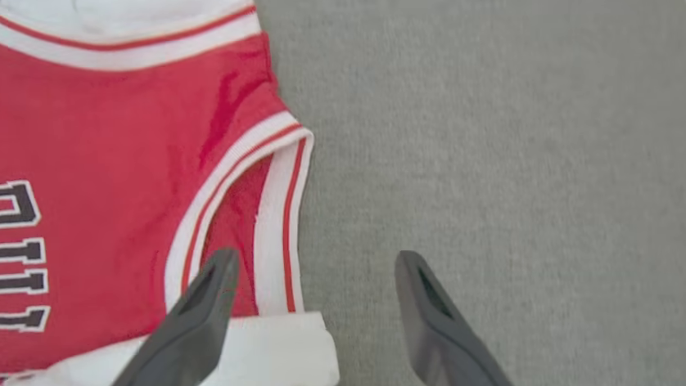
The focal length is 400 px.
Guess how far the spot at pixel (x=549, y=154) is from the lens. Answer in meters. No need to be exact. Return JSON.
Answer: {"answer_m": 0.23}
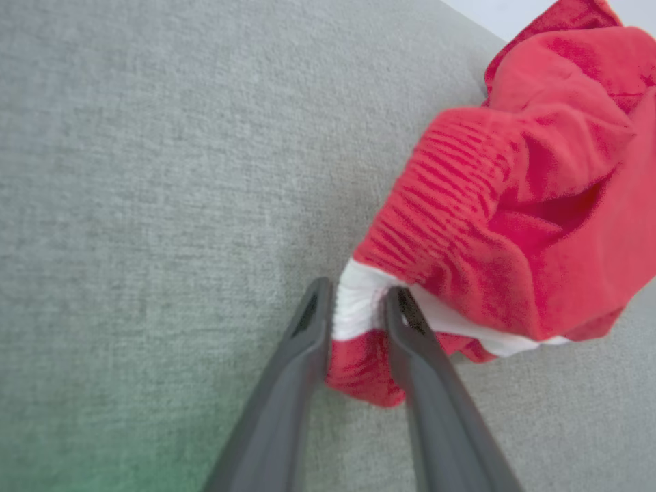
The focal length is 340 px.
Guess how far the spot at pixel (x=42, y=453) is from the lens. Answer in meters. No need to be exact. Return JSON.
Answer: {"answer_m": 0.07}
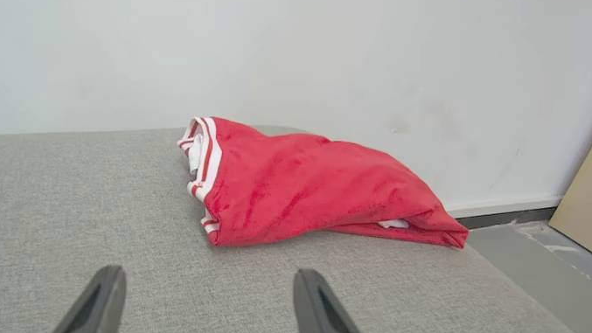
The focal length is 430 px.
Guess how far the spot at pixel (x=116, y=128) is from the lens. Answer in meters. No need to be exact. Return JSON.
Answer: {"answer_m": 0.62}
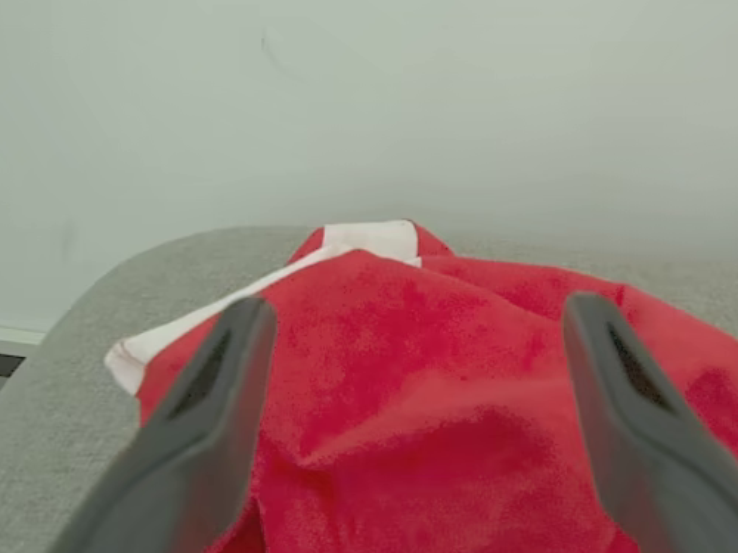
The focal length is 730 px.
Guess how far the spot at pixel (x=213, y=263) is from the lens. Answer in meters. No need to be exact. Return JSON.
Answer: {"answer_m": 0.30}
